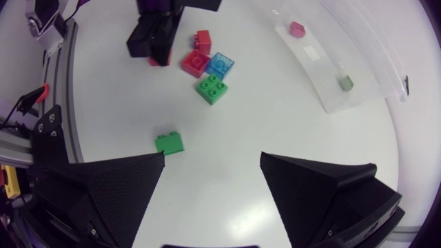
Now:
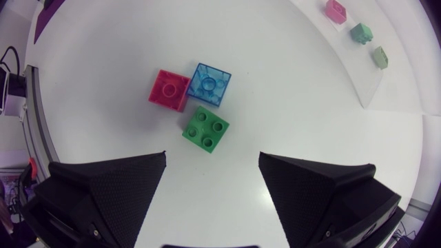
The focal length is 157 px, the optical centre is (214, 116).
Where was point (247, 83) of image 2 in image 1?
[241, 73]
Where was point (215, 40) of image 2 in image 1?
[227, 46]
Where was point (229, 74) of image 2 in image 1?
[233, 62]
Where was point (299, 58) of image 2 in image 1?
[277, 68]
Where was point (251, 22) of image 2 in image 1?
[251, 43]
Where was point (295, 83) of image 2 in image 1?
[272, 81]
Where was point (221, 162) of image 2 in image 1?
[216, 114]
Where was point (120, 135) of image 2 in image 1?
[148, 83]
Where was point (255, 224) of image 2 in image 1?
[234, 177]
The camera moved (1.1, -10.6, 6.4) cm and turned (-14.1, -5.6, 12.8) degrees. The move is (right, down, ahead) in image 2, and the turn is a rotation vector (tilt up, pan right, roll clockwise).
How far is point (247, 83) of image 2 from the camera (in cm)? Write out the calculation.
Same point in image 1: (241, 73)
Lens distortion: small
Without the rotation = (241, 73) rotated by (14.1, 5.6, -12.8) degrees = (245, 19)
Shift in y = 19 − 83 = -64 px
Pixels from centre = 19 − 116 = -97 px
Depth = (focal length × move down − pixels from centre × move ahead) / shift = (157 × (-10.6) − (-97) × 6.4) / (-64) = (-1664.2 − (-620.8)) / (-64) = -1043.4 / (-64) = 16.3 cm
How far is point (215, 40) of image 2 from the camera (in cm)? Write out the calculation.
Same point in image 1: (227, 46)
Lens distortion: too large to triangulate
Depth by eye ≈ 15.9 cm
